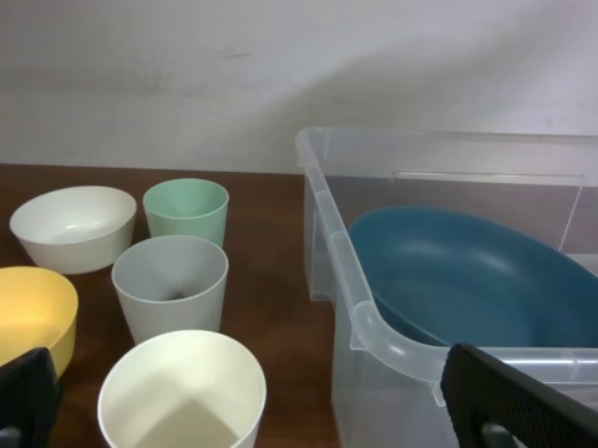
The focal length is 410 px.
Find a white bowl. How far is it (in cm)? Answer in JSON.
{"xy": [72, 223], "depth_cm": 45.1}
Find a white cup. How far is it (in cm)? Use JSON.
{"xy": [170, 269], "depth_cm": 31.2}
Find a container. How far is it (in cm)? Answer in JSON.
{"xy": [557, 186], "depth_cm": 39.8}
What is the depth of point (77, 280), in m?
0.389
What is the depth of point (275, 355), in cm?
31.9
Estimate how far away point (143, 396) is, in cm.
21.6
